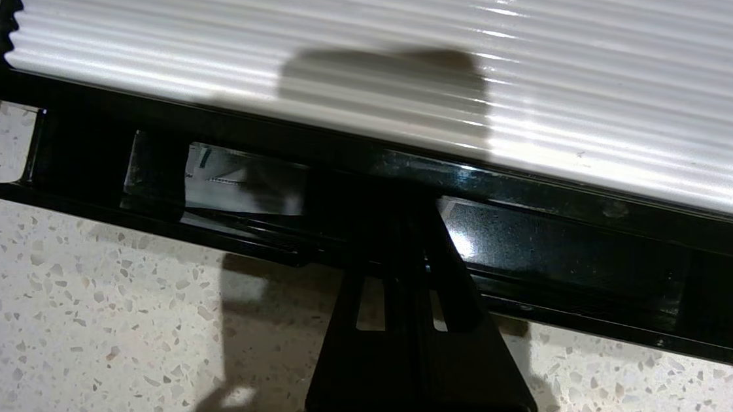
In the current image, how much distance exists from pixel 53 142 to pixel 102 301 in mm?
73

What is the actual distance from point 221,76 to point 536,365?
0.14 m

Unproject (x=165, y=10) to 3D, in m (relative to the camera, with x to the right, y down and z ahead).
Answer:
(-0.045, -0.044, 0.096)

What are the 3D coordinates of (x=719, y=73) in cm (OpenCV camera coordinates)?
(7.3, -2.7, 8.9)

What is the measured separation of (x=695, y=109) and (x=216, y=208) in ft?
0.43

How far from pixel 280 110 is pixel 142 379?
129 millimetres

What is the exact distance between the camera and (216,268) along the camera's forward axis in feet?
0.53

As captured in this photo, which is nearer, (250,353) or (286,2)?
(286,2)

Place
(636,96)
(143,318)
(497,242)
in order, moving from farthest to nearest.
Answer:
(143,318)
(497,242)
(636,96)

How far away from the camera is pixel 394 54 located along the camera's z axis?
9.2 centimetres

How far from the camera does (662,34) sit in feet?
0.29

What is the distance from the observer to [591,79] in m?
0.09

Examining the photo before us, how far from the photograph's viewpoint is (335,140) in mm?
92

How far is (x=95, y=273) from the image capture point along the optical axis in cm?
16.3

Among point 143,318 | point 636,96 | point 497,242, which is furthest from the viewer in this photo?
point 143,318

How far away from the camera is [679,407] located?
149mm

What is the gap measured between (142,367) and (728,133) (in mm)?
193

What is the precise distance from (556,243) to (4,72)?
0.16 meters

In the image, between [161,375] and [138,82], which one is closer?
[138,82]

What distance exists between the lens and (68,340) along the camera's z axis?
0.531 feet

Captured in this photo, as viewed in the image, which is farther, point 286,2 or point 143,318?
point 143,318

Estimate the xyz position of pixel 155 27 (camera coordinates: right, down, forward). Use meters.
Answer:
(-0.047, -0.040, 0.096)

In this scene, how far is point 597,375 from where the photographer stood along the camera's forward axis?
151 mm
